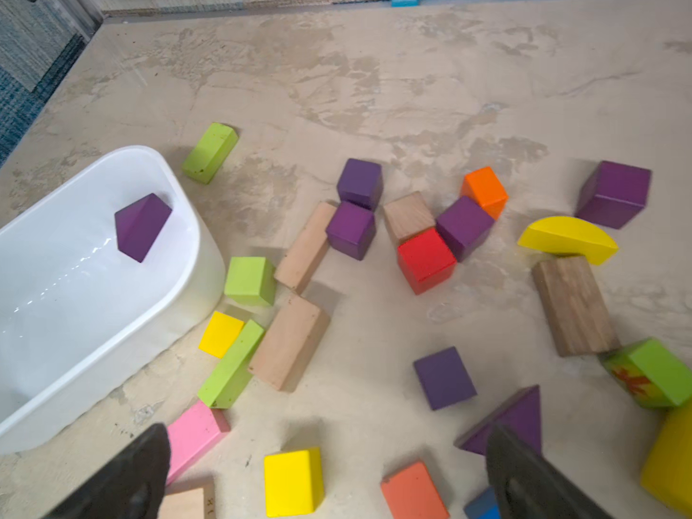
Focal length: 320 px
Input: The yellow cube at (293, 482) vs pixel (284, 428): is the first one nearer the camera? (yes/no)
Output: yes
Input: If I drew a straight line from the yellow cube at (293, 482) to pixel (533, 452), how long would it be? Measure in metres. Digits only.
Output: 0.156
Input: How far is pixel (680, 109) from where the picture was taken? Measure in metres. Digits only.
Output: 0.275
